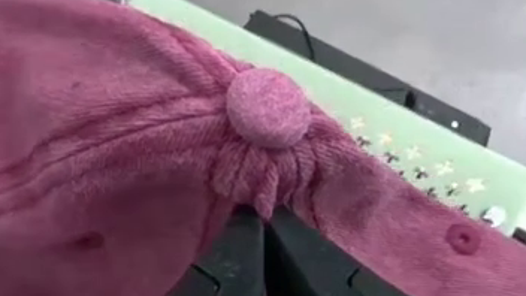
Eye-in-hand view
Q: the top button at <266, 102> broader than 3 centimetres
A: nope
